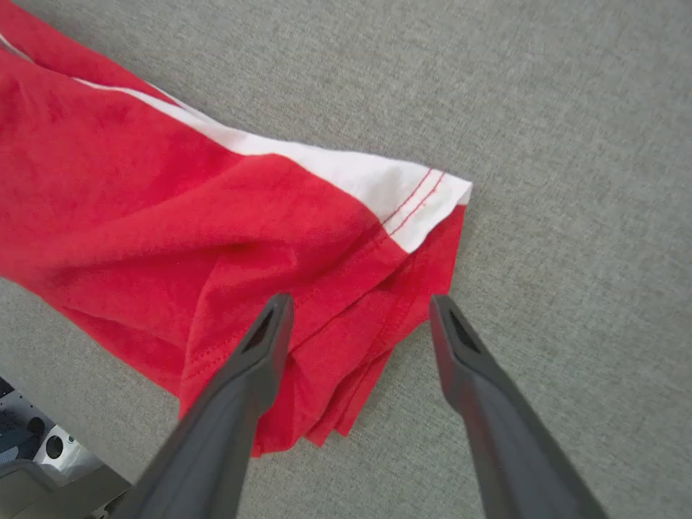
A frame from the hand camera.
[request] What distance separates the spot at pixel (50,439) from the camera, in cm? Return JSON.
[reply] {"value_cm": 41.5}
[request] Quick one: depth of the spot at pixel (298,29), in cm? Return JSON.
[reply] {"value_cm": 17.6}
[request] is the spot at pixel (589,285) behind the spot at pixel (277,40) depth-wise
Return JSON.
[reply] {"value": false}
[request] Distance of the spot at pixel (50,439) relative to the spot at pixel (589,285), in cm? Return JSON.
[reply] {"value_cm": 56.1}
[request] From the camera, how far is the spot at pixel (545,294), in cm? Return JSON.
[reply] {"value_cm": 14.9}
